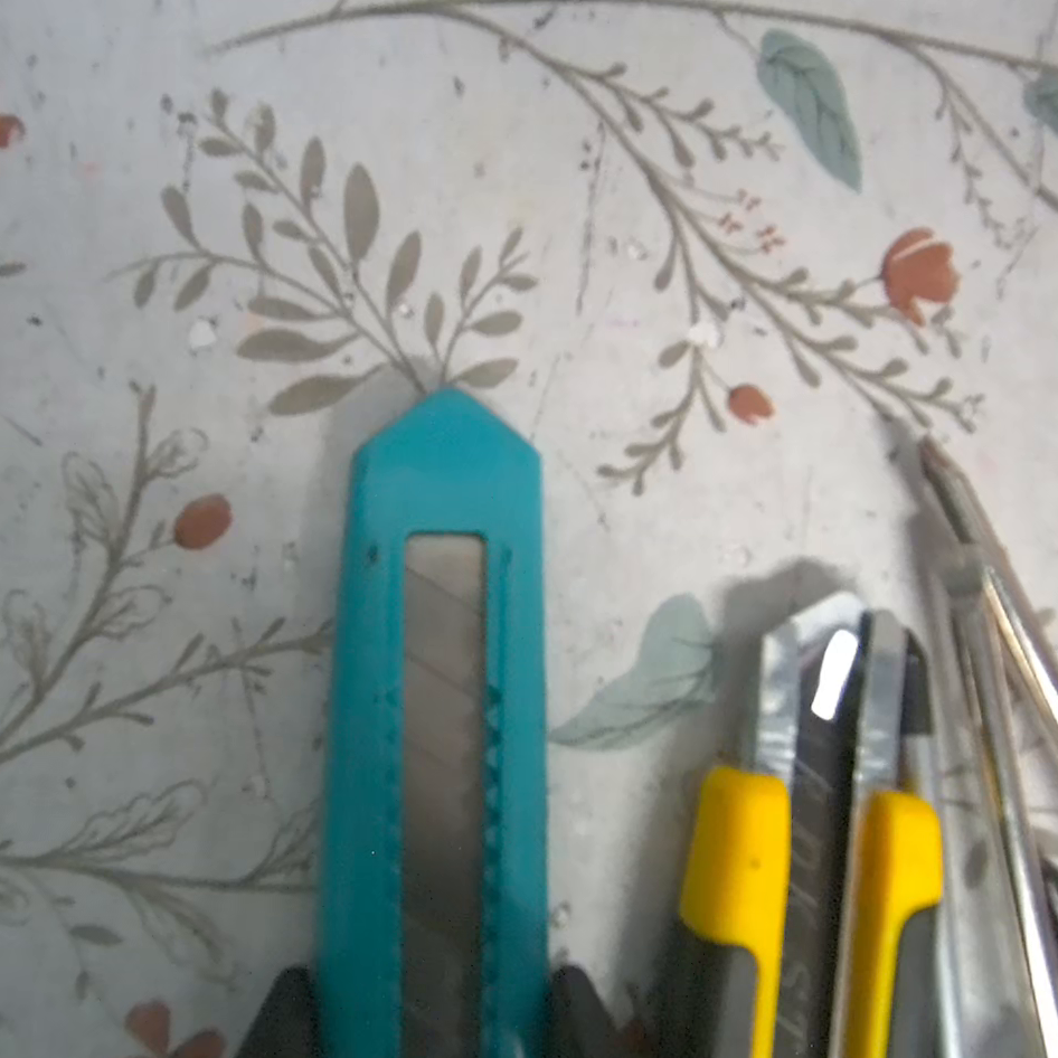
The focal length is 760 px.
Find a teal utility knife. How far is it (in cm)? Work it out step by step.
Position in the image: (430, 980)
Endpoints: (327, 820), (546, 820)
Size in pixels = 546 - 327 = 219 px
True size ≈ 2.6 cm
Depth = focal length * true size / size in pixels = 760 * 2.6 / 219 = 9.0 cm
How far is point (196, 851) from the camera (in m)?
0.097
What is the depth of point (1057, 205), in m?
0.108
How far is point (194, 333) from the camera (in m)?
0.098
